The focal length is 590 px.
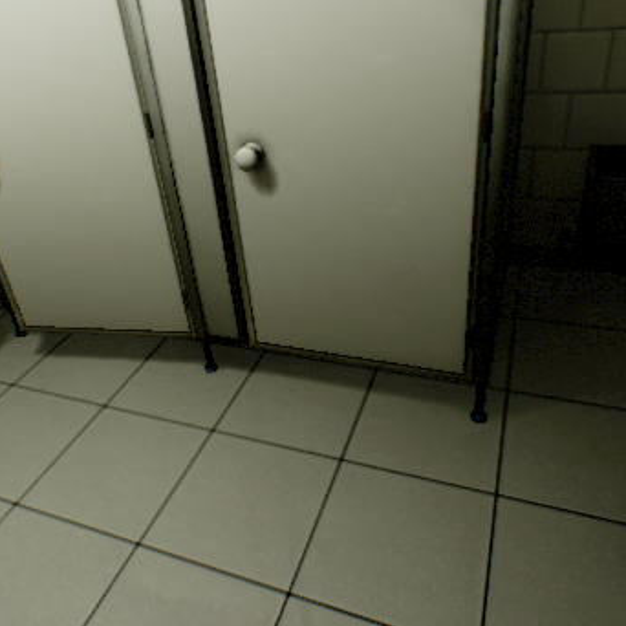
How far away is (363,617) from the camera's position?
161 cm

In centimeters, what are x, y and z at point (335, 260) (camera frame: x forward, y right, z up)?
(199, 7, 18)

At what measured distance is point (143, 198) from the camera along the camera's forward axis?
6.85ft

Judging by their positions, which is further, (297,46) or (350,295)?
(350,295)

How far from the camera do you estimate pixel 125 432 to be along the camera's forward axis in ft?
7.32

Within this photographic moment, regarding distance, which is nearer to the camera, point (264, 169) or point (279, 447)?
point (264, 169)

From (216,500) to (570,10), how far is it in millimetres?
2335

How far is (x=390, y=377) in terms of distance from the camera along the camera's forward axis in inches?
94.3

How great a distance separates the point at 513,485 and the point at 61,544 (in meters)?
1.43

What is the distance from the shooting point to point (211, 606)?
5.42 feet

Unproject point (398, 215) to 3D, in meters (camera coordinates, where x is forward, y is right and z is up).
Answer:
(1.82, 0.26, 0.31)

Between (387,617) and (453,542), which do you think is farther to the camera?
(453,542)

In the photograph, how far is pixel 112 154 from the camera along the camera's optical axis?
2.01 meters

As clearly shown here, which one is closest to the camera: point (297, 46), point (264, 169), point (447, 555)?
point (297, 46)

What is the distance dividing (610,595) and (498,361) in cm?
97

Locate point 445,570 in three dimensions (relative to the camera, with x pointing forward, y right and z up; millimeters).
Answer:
(1709, 361, -707)

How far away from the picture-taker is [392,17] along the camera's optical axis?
4.95 feet

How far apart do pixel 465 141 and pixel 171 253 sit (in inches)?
45.4

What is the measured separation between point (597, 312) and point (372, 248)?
1.31m

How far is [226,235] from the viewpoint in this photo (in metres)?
2.07

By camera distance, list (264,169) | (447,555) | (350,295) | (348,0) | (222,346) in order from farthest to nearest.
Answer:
(222,346), (350,295), (264,169), (447,555), (348,0)

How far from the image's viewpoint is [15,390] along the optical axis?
2488mm

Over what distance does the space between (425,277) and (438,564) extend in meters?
0.84
